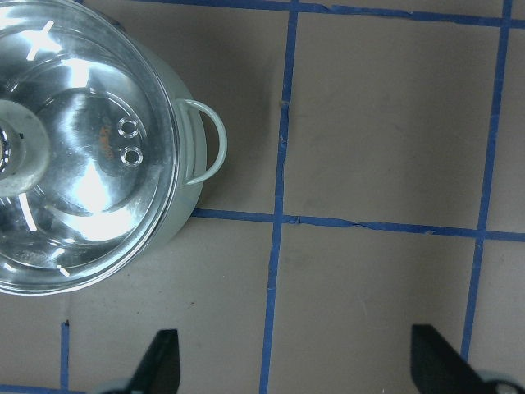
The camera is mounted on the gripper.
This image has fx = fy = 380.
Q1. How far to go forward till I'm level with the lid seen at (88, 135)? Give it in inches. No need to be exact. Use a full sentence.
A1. Counting only the direction the gripper points, the lid seen at (88, 135) is ahead of the jaw tips by 9 inches.

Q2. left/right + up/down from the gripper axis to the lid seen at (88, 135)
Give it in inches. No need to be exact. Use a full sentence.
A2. To line the gripper up with the lid seen at (88, 135) in its own frame, it should move 7 inches to the left and 4 inches up.

